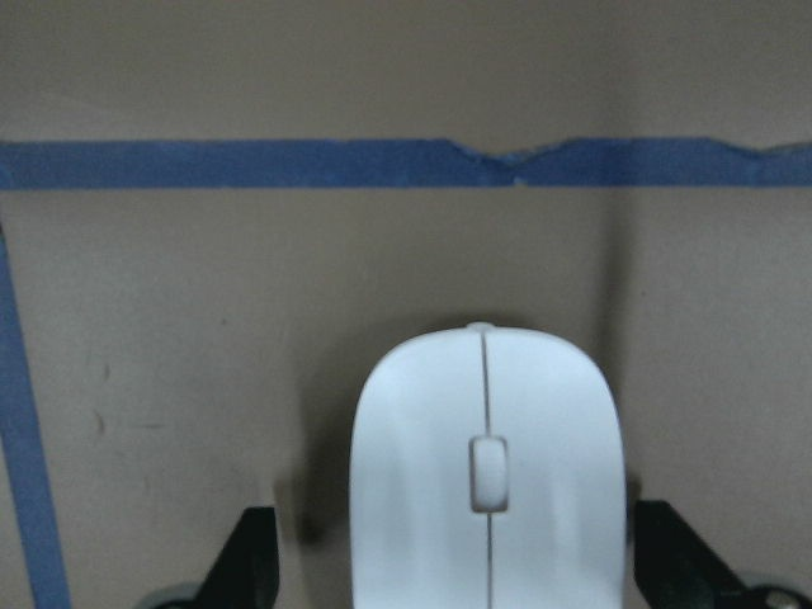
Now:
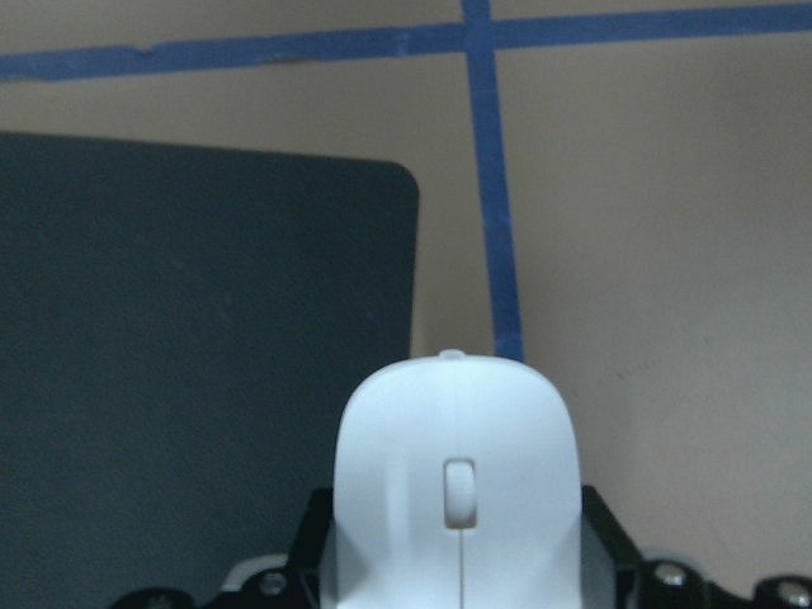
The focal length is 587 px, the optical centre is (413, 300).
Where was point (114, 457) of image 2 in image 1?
out of view
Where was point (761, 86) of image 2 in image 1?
out of view
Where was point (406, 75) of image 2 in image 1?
out of view
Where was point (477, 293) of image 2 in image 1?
out of view
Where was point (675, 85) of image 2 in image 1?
out of view
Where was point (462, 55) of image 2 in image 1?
out of view
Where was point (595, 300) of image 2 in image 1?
out of view
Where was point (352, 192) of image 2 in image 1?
out of view
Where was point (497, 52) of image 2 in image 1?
out of view
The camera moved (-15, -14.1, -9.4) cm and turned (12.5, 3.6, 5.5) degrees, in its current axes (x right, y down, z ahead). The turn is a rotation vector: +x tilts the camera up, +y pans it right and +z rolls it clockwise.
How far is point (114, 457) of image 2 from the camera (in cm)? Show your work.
Match in image 1: out of view, so can't triangulate
Estimated depth ≈ 19.9 cm
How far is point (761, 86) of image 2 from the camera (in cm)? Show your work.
Match in image 1: out of view, so can't triangulate
Estimated depth ≈ 21.0 cm
